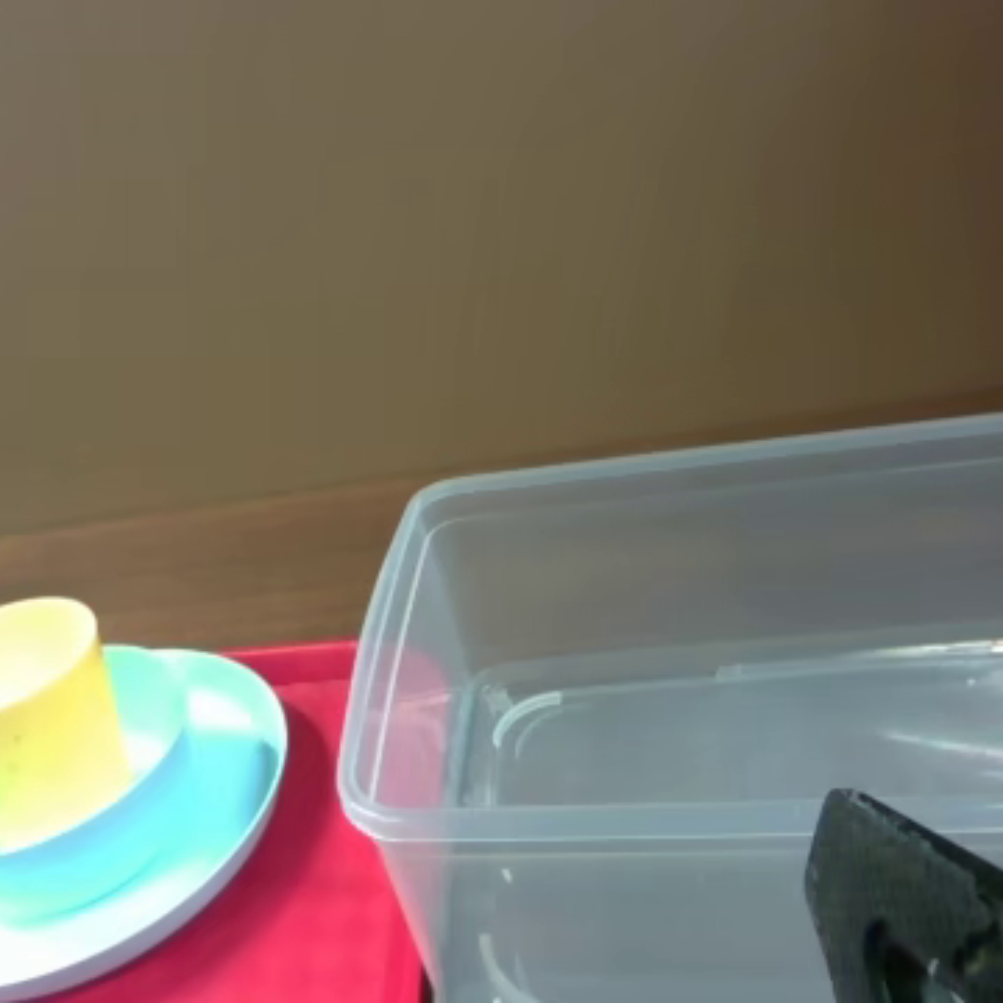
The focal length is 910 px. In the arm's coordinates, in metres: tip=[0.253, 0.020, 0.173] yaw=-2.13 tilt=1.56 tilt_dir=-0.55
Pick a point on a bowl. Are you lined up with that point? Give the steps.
Bowl: at (34, 879)
Where the gripper would land if lowered vertically: below the image
Offset right in the image: about -0.146 m
Offset up in the image: about 0.145 m
Image right, in the arm's axes = (cos(yaw), sin(yaw)) = (cos(-2.13), sin(-2.13)) = (-0.531, -0.848)
Image up, in the arm's axes = (-sin(yaw), cos(yaw)) = (0.848, -0.531)
Move = offset right * image right + offset up * image up = -0.146 * (-0.531, -0.848) + 0.145 * (0.848, -0.531) = (0.200, 0.047) m
Target = tip + move = (0.253, 0.020) + (0.200, 0.047) = (0.453, 0.067) m
Distance to move = sqrt(0.200^2 + 0.047^2) = 0.205 m
Lined up (within 0.02 m)? 0.205 >= 0.02, so no
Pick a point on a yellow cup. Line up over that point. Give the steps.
Yellow cup: at (4, 706)
Where the gripper would land if lowered vertically: below the image
Offset right in the image: about -0.145 m
Offset up in the image: about 0.168 m
Image right, in the arm's axes = (cos(yaw), sin(yaw)) = (cos(-2.13), sin(-2.13)) = (-0.531, -0.848)
Image up, in the arm's axes = (-sin(yaw), cos(yaw)) = (0.848, -0.531)
Move = offset right * image right + offset up * image up = -0.145 * (-0.531, -0.848) + 0.168 * (0.848, -0.531) = (0.219, 0.034) m
Target = tip + move = (0.253, 0.020) + (0.219, 0.034) = (0.472, 0.054) m
Distance to move = sqrt(0.219^2 + 0.034^2) = 0.222 m
Lined up already (within 0.02 m)? 0.222 >= 0.02, so no
